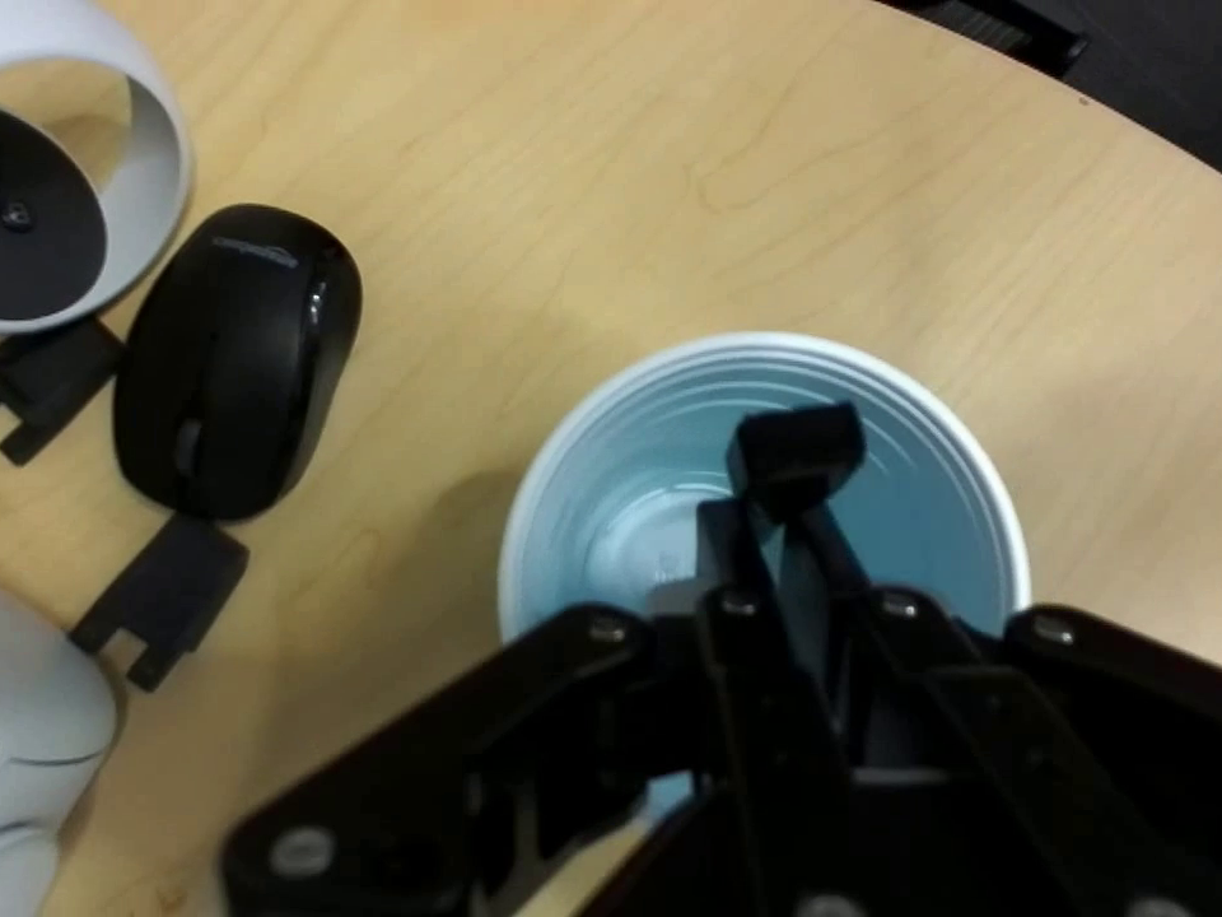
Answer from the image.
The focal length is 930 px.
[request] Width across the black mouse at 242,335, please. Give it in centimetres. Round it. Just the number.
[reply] 6
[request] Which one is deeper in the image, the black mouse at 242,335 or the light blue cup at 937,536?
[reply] black mouse
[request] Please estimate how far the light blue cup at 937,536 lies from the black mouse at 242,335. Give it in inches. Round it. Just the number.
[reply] 8
